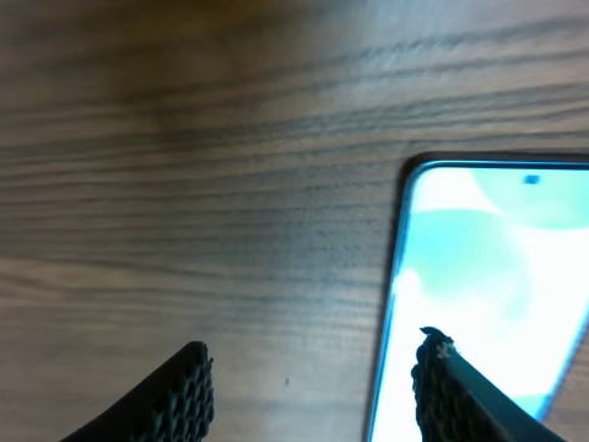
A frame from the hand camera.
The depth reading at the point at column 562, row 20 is 10.7 cm.
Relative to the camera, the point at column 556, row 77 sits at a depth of 11.4 cm.
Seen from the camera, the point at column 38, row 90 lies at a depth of 11.7 cm.
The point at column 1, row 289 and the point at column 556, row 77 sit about 20.3 cm from each other.
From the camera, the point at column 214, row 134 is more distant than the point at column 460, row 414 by 5.0 cm.
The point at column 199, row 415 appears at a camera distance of 9.2 cm.
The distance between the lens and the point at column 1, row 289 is 15.1 cm.
